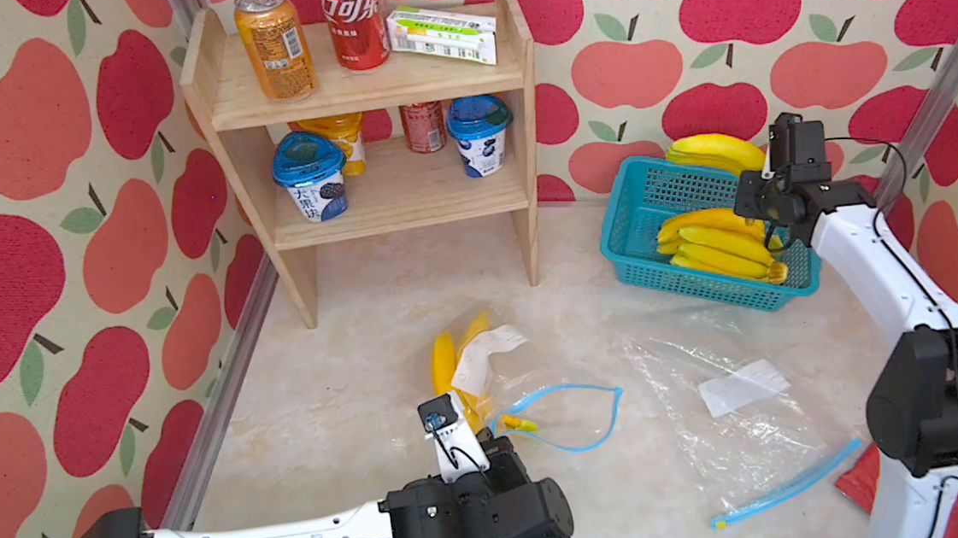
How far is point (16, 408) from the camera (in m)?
0.640
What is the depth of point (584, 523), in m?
0.856
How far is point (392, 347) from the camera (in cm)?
103.3
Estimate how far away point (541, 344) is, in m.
1.042
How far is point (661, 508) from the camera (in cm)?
86.9
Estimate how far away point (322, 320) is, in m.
1.070
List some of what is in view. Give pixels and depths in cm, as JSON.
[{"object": "wooden shelf", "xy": [400, 193], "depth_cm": 97.4}, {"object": "small red can", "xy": [424, 125], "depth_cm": 96.2}, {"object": "red cola can", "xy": [358, 30], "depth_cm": 74.8}, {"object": "green white box", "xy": [420, 33], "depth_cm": 78.3}, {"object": "orange soda can", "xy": [271, 24], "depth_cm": 66.8}, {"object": "yellow yogurt cup", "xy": [344, 130], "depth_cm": 90.5}]
